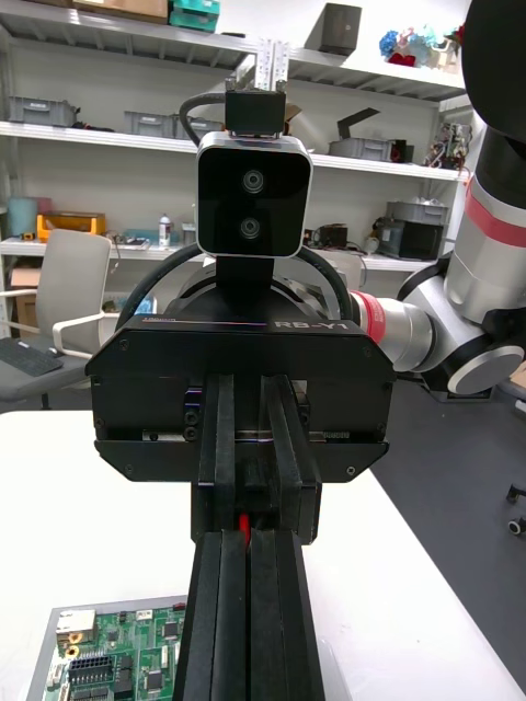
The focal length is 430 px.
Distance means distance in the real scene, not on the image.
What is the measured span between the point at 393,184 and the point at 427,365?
2883 mm

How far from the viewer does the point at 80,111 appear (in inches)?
91.80

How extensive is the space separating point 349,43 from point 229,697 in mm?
2654

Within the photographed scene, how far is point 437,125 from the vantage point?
9.515 ft

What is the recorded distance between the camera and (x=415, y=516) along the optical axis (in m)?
1.74

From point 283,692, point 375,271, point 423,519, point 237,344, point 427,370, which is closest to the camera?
point 283,692

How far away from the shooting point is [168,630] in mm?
321

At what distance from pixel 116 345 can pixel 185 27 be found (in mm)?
2453

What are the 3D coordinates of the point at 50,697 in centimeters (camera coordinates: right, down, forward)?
(-13.4, 22.6, 27.5)

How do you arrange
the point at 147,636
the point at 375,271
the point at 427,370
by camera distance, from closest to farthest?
the point at 147,636 < the point at 427,370 < the point at 375,271

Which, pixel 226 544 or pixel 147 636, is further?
pixel 147 636

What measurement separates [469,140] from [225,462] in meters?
3.12

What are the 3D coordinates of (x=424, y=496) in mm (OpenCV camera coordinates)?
(719, 645, 1859)

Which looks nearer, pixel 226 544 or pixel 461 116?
pixel 226 544

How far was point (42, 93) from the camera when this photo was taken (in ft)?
7.44

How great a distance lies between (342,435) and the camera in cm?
17.9

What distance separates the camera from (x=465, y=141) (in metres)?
2.63

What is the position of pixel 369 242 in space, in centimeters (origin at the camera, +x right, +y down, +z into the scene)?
(75.6, -72.9, 293.9)

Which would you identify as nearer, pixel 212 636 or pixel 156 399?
pixel 212 636

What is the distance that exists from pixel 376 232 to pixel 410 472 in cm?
168.3

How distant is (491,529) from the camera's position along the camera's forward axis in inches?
66.86

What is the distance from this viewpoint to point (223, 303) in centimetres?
20.1

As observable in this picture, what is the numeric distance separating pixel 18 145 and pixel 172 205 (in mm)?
892
